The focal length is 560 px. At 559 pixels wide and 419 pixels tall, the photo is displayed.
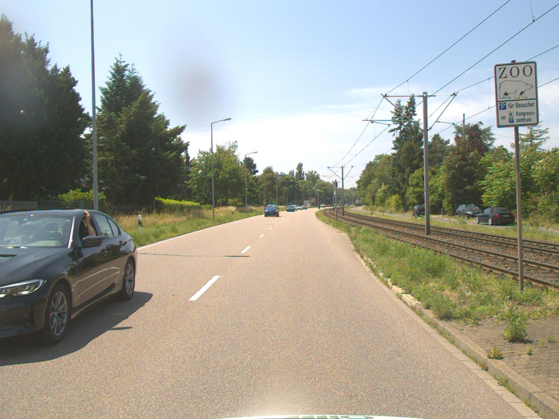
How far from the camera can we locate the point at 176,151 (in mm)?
59594

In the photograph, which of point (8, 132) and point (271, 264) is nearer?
point (271, 264)

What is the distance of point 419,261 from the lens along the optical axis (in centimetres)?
1108

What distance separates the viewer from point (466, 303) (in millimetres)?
7900

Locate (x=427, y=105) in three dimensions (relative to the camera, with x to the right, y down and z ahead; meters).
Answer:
(8.01, -5.34, 30.18)

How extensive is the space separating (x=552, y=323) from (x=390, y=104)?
24.3 m

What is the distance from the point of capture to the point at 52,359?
586cm

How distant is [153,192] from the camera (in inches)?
2309

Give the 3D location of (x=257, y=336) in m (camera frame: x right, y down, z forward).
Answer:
(-0.27, 1.47, 6.86)

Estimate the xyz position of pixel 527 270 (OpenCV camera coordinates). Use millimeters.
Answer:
(6325, 1497, 14202)

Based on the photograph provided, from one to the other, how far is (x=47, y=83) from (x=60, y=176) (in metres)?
5.25

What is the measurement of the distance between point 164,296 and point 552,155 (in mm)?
41673

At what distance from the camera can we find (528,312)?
7.12 meters

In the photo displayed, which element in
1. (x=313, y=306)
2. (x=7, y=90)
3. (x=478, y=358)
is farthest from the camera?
(x=7, y=90)

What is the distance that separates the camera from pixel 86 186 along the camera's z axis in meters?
52.4

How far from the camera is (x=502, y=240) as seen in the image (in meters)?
25.4

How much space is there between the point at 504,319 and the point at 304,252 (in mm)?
12396

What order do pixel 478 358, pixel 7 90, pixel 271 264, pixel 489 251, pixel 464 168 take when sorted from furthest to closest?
pixel 464 168 → pixel 7 90 → pixel 489 251 → pixel 271 264 → pixel 478 358

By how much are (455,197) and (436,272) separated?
56775mm

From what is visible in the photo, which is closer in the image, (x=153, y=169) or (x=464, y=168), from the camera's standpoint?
(x=153, y=169)

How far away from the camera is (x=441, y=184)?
67506 millimetres

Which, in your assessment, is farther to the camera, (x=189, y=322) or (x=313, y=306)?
(x=313, y=306)

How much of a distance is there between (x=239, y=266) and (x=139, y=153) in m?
48.9
